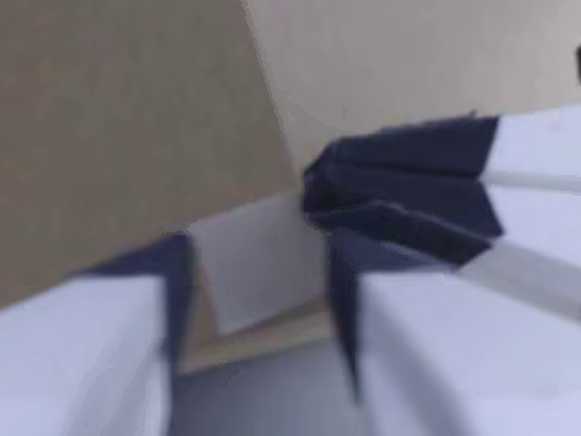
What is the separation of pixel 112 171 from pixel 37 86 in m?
0.026

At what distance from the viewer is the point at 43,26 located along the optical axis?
210 millimetres

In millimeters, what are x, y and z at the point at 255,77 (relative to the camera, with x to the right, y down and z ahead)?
(-6, -26, 187)

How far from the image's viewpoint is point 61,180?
0.685ft

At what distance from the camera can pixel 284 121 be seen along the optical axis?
18.5 centimetres

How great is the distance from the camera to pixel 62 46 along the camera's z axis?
20.7 cm

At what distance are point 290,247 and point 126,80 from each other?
2.00 inches

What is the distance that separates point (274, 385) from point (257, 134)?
0.192 metres

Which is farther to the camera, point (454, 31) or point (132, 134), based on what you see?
point (454, 31)

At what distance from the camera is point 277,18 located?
193 millimetres

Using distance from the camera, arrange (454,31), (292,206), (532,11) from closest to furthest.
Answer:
1. (292,206)
2. (454,31)
3. (532,11)

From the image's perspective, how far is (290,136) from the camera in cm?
18.5

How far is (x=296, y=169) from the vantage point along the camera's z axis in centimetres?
18.4

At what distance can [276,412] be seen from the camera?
0.360 m

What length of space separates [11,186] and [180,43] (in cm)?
5.2

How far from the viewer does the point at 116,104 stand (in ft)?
0.661

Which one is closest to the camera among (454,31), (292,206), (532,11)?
(292,206)

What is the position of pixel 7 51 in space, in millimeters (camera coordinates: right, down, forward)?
(-60, -35, 215)

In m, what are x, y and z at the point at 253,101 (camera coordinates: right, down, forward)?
(-0.007, -0.022, 0.187)

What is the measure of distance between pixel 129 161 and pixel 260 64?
0.034 metres

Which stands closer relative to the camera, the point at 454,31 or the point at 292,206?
the point at 292,206

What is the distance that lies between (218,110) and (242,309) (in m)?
0.039
